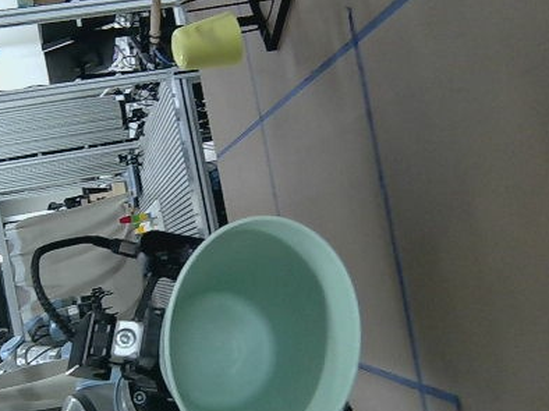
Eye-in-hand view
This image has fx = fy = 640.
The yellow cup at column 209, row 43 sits 0.890m from the camera.
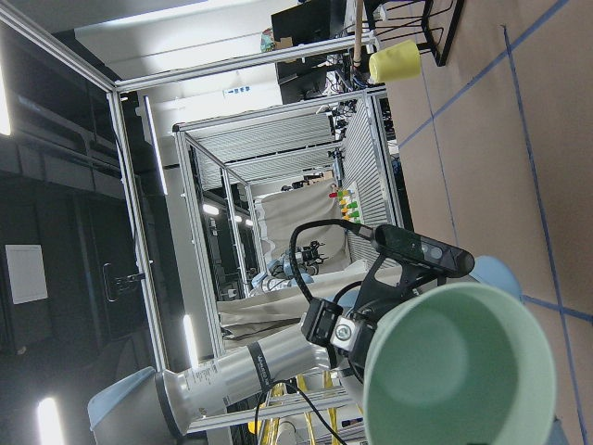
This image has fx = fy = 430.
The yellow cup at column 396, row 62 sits 0.835m from the camera.
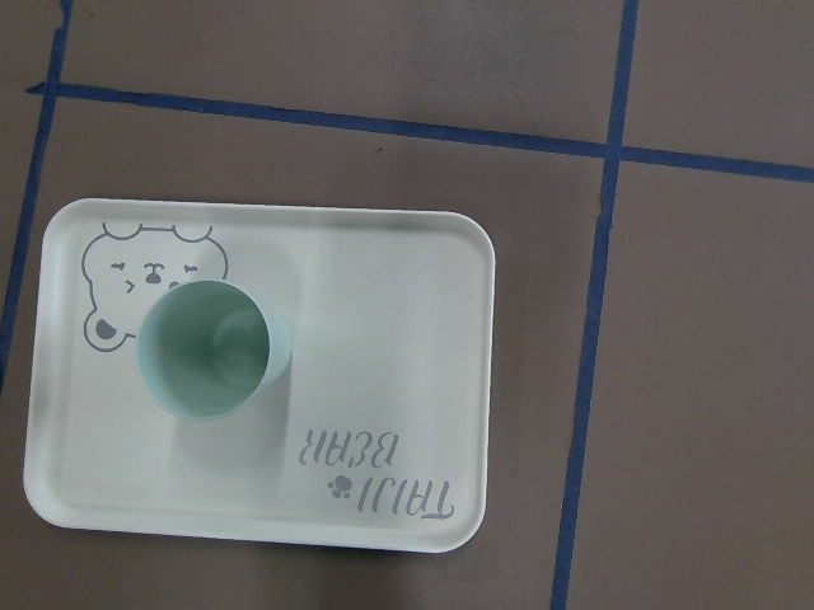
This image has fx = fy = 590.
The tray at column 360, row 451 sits 0.396m from the camera.
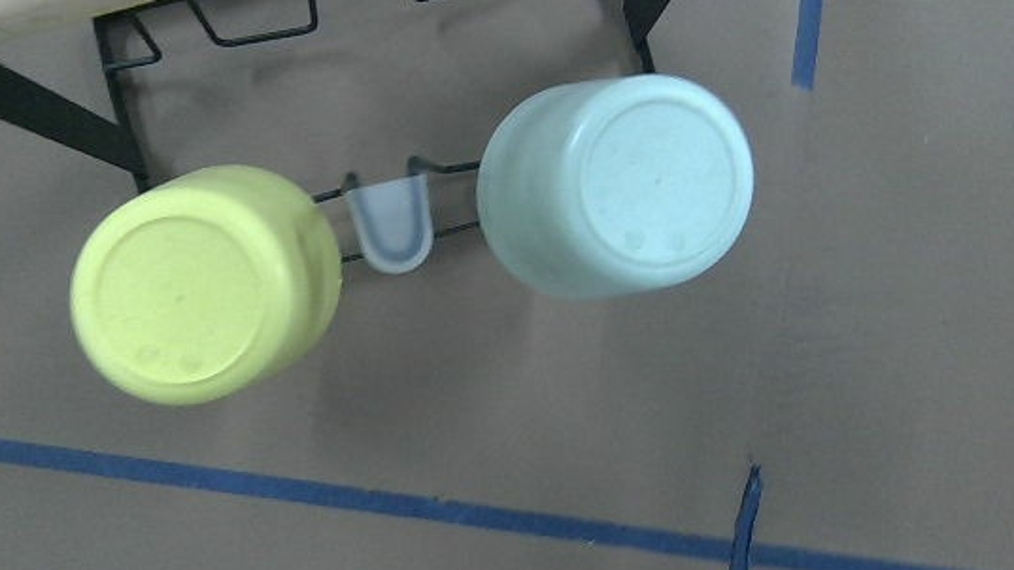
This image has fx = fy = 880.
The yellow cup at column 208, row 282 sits 0.231m from the camera.
